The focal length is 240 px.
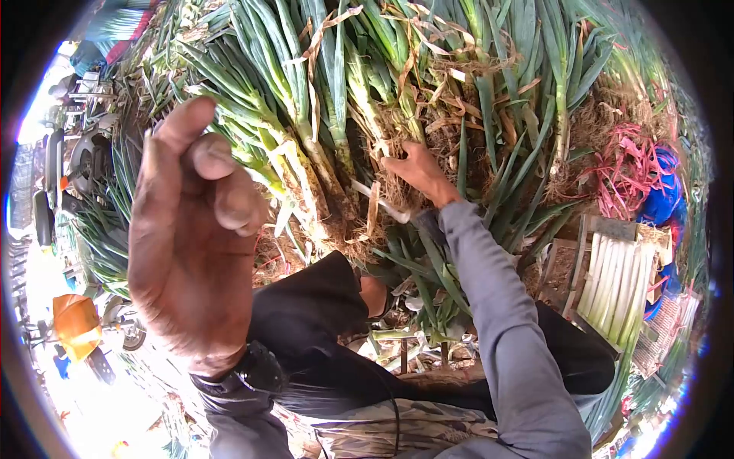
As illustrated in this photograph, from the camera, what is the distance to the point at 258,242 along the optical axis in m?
0.678

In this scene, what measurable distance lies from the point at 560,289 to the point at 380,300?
654mm

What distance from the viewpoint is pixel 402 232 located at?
22.87 inches

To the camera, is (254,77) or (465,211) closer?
(465,211)

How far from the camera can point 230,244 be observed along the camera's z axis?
0.128 m

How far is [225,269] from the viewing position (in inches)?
4.78

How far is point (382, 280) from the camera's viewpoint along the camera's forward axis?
613mm

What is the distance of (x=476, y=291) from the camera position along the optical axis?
34.0 cm

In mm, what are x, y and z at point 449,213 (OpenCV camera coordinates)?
(135, -38, 360)

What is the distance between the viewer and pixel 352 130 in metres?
0.580

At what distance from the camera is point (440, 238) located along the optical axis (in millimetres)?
410

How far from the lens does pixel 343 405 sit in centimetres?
30.8

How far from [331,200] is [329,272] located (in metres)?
0.197

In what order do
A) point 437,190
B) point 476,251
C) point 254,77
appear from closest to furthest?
point 476,251
point 437,190
point 254,77

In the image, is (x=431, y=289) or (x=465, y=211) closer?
(x=465, y=211)

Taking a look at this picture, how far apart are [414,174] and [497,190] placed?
0.857ft

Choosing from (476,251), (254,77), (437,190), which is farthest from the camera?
(254,77)

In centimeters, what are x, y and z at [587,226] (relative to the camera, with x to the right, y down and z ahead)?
(56.5, -2.7, 39.4)

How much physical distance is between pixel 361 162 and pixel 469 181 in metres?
0.276

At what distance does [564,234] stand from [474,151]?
17.33 inches

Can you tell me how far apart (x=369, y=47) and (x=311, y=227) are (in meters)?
0.510

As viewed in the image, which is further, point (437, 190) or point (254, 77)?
point (254, 77)

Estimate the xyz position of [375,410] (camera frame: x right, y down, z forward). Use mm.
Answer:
(18, 300, 327)
